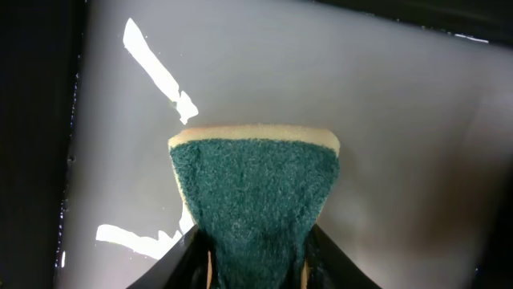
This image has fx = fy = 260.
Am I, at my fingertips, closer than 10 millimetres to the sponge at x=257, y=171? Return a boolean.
False
